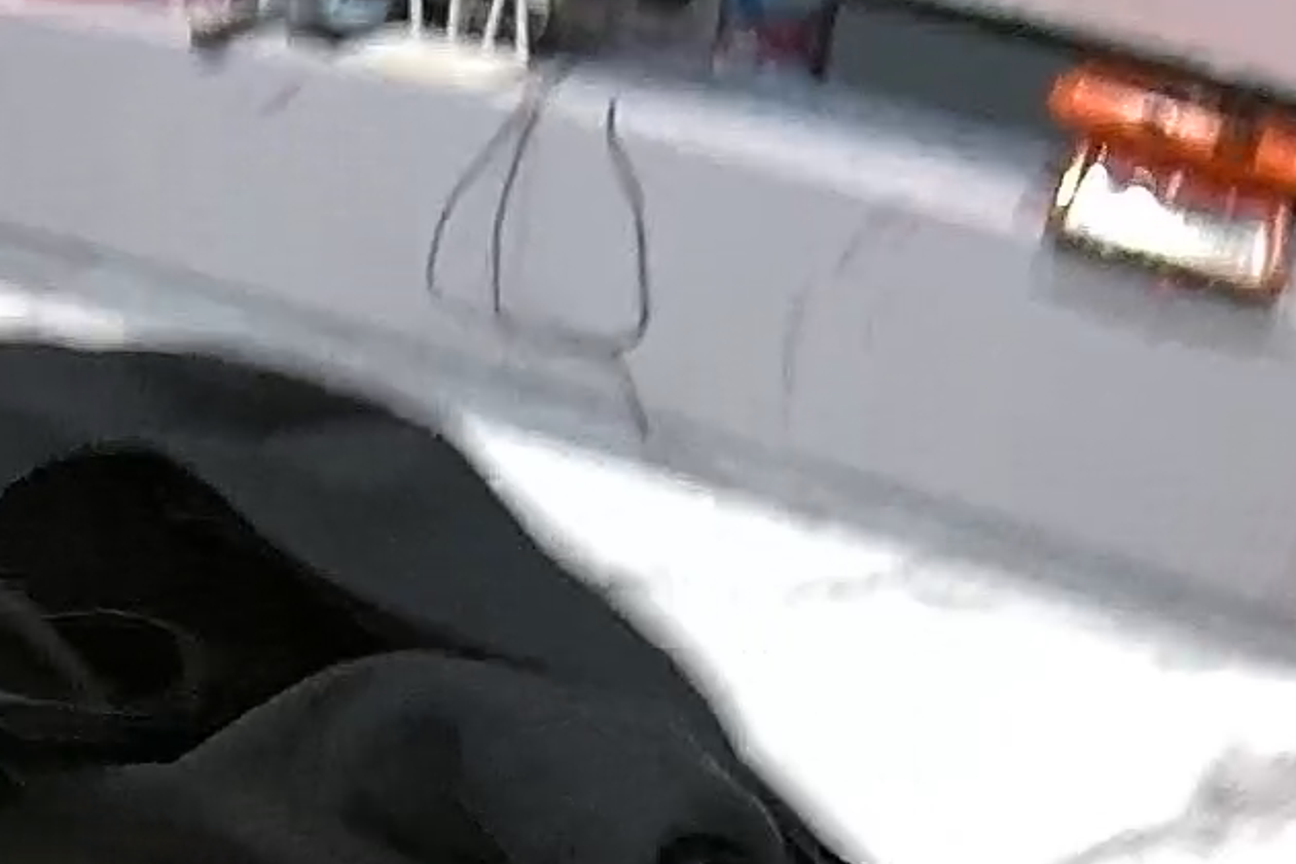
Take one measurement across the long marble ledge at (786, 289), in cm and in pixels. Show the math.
Actual size ≈ 38.5 cm
Endpoints: (733, 467), (838, 117)
Size in the image = √((838 - 733)² + (467 - 117)²) = 365 px
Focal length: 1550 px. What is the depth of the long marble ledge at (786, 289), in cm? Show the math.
Depth = focal length · actual size / size in the image = 1550 · 38.5 / 365 = 163.5 cm
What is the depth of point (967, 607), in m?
0.511
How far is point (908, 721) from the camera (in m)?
0.444
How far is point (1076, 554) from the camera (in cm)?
146.7
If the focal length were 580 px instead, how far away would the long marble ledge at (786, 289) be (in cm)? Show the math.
Depth = focal length · actual size / size in the image = 580 · 38.5 / 365 = 61.2 cm
